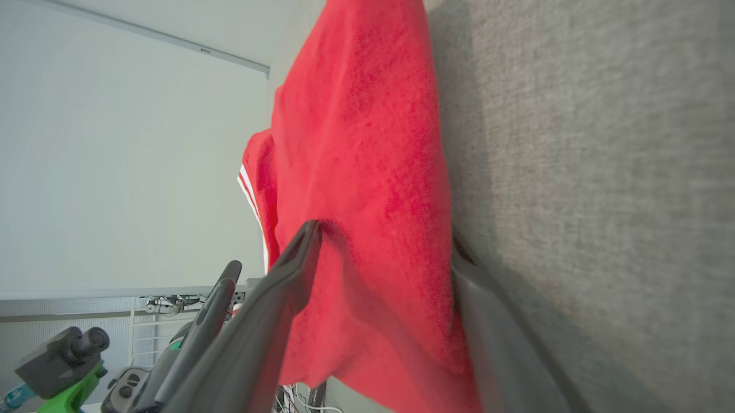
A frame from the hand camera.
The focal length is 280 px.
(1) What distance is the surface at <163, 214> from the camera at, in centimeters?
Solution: 97.6 cm from the camera.
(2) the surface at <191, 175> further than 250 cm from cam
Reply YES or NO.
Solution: NO
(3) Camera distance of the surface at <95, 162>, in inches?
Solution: That's 33.4 in.
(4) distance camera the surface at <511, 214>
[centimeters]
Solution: About 8.0 cm.
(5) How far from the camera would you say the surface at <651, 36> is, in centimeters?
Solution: 5.3 cm, roughly.
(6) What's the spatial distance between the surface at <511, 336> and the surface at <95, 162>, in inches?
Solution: Around 46.6 in, point to point.
